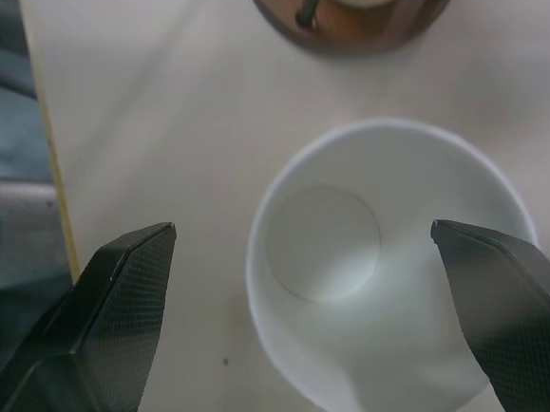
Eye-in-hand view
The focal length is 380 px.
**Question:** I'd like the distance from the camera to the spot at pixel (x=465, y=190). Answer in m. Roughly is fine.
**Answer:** Estimated at 0.11 meters.

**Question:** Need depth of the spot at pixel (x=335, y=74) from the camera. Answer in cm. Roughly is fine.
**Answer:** Looks like 18 centimeters.

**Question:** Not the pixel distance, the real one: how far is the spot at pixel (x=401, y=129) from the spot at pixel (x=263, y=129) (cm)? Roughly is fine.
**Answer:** Estimated: 9 centimeters.

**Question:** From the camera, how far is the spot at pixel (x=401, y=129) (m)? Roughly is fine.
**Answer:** Depth: 0.10 meters.

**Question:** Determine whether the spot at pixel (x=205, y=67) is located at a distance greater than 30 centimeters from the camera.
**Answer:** No

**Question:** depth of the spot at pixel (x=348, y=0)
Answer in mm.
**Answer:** Depth: 175 millimeters.

